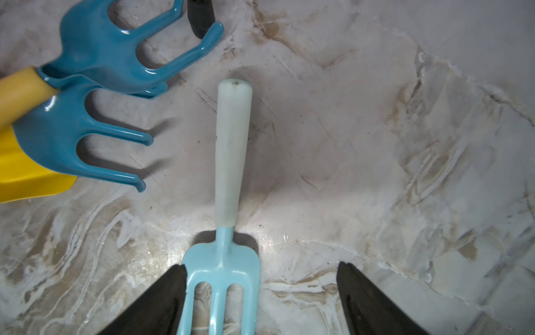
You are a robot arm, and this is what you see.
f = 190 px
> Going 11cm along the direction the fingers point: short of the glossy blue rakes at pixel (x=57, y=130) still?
no
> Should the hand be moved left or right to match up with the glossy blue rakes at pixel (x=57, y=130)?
The lateral correction needed for the glossy blue rakes at pixel (x=57, y=130) is to the left.
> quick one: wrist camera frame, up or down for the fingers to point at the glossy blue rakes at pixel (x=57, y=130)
To point right at the glossy blue rakes at pixel (x=57, y=130), the image-frame shift for the gripper is up.
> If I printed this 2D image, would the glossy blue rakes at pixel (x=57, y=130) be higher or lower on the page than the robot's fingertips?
In the 2D image, the glossy blue rakes at pixel (x=57, y=130) appears higher than the robot's fingertips.
